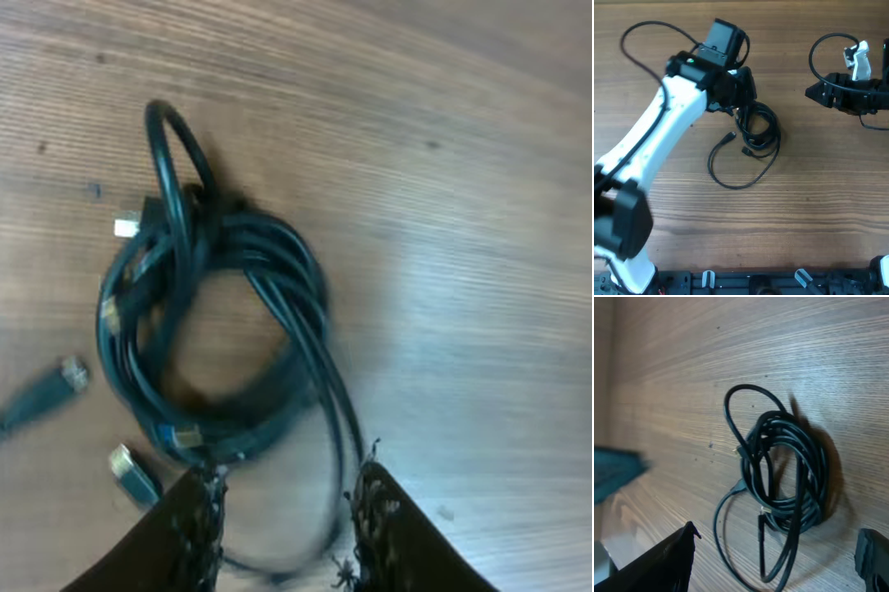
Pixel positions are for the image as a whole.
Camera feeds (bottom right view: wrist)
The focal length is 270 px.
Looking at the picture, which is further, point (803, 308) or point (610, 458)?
point (803, 308)

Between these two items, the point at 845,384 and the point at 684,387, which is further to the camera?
the point at 684,387

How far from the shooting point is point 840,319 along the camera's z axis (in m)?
0.239

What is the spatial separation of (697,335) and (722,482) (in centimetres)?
24.7

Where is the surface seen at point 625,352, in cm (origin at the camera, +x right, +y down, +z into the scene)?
(-30.9, -24.9, 76.4)

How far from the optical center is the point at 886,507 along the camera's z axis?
0.201 m

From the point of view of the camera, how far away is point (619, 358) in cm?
81.3

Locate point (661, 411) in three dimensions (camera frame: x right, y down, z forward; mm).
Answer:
(-158, -65, 563)

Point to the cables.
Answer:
(786, 473)

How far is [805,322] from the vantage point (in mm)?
272

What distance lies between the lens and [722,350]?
1.292ft

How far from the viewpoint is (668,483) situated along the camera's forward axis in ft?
1.748

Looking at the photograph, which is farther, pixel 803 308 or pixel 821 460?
pixel 803 308

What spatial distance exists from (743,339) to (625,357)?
20.57 inches

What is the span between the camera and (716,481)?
40.0 cm

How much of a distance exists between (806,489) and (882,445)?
78mm

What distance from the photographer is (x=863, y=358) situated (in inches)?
8.65

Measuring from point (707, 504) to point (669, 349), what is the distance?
312mm
